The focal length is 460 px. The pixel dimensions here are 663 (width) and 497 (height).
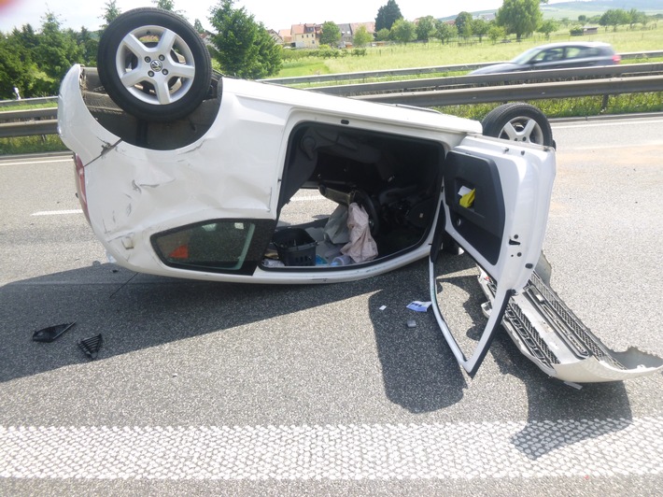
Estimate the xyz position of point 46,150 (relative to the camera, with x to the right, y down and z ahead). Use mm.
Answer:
(-5912, -2022, 9594)

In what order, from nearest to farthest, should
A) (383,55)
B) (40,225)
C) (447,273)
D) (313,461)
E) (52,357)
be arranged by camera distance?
(313,461), (52,357), (447,273), (40,225), (383,55)

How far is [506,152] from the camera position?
263 centimetres

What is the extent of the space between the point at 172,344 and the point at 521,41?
76304 millimetres

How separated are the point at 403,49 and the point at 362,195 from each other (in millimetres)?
66842

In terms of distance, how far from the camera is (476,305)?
3281 millimetres

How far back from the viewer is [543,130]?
14.0 ft

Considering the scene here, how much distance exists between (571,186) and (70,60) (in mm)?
41858

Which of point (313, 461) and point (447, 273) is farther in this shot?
point (447, 273)

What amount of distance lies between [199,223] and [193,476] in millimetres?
1533

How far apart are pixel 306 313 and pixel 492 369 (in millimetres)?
1285

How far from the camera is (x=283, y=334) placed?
3.04 metres

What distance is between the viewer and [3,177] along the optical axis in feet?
25.1

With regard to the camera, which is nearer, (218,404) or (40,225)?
(218,404)

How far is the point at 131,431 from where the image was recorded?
2.32 m

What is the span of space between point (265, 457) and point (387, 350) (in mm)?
1012

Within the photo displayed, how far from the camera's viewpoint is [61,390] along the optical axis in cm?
262

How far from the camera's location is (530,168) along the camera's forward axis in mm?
2387

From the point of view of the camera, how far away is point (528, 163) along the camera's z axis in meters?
2.40

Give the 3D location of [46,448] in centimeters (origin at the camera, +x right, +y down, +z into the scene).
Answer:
(-138, 97, 223)

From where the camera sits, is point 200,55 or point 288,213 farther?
point 288,213

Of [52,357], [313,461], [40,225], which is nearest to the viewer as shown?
[313,461]

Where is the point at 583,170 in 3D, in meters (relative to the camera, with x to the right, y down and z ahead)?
(3.38, -1.05, 6.22)
